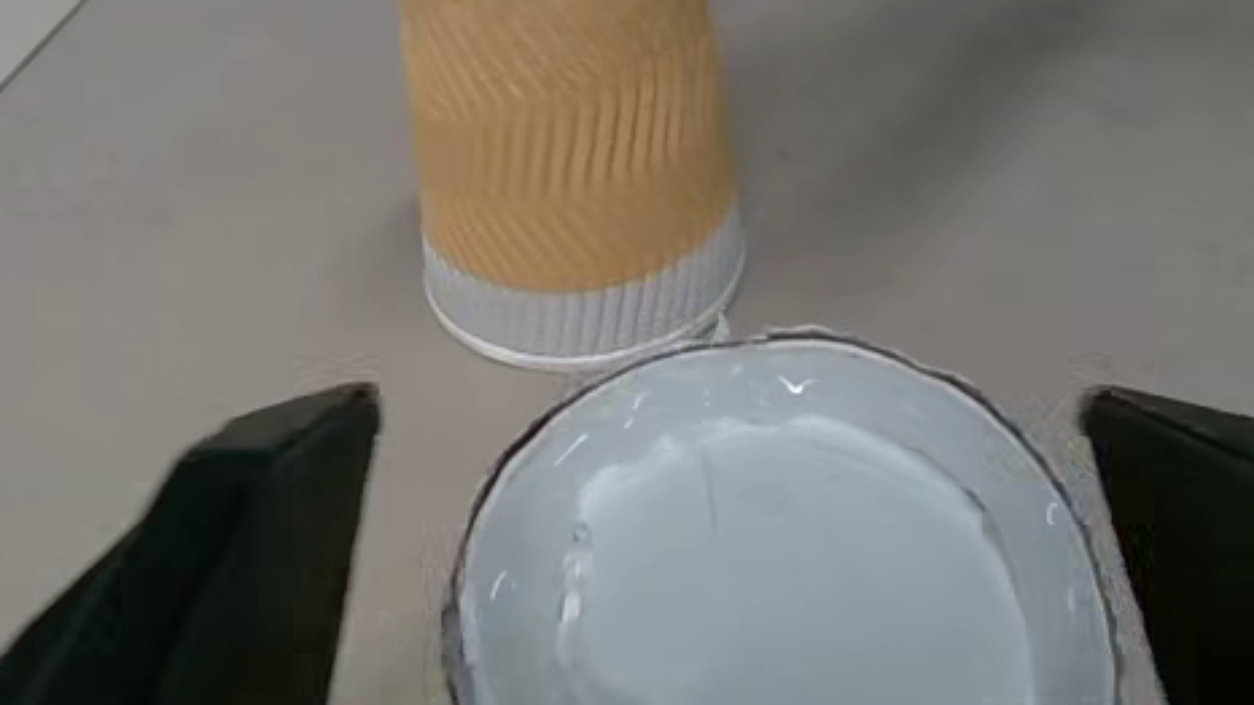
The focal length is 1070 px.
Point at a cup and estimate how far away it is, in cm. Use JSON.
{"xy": [563, 63], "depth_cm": 17.9}
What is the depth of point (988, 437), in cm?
9.1
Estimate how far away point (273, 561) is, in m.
0.077
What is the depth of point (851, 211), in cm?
24.7
